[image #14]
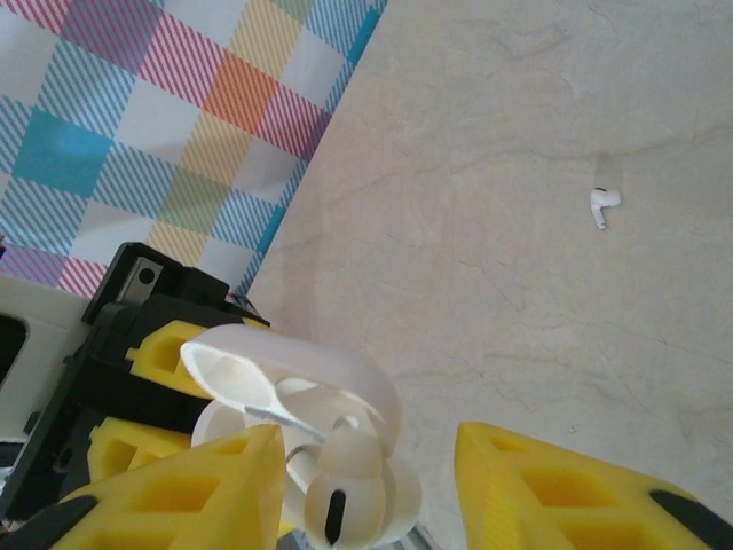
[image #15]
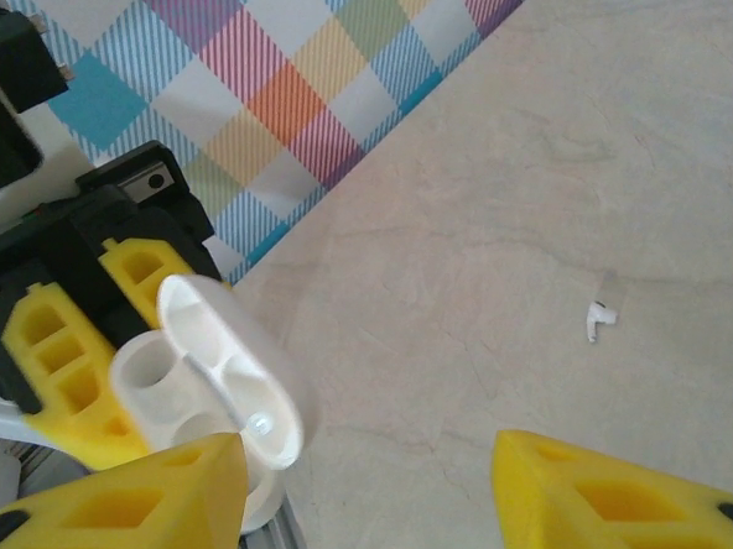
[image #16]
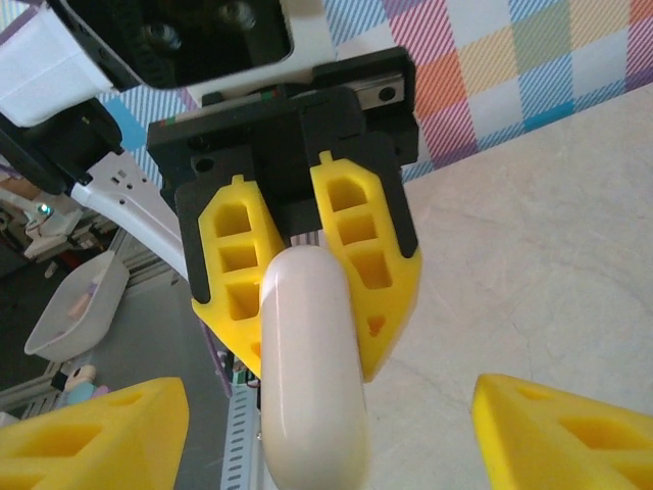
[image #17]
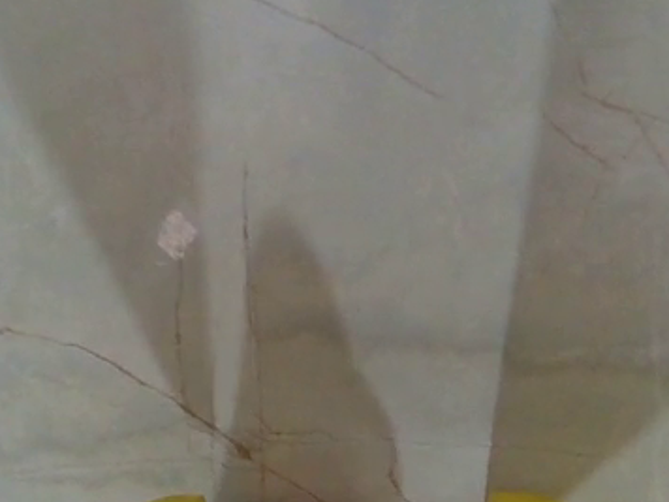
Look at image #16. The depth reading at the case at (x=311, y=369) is 8.0cm.
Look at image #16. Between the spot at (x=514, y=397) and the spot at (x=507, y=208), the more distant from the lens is the spot at (x=507, y=208).
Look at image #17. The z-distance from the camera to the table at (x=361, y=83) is 7.6cm.
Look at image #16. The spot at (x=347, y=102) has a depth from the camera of 12.5cm.
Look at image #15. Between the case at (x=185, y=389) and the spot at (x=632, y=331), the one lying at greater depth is the spot at (x=632, y=331).
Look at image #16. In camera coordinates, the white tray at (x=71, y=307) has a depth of 86.4cm.
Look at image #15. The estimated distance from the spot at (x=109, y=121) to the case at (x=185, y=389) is 60.0cm.
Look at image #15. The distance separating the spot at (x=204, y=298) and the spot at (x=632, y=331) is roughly 36.1cm.
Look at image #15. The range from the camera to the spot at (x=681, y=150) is 43.9cm.
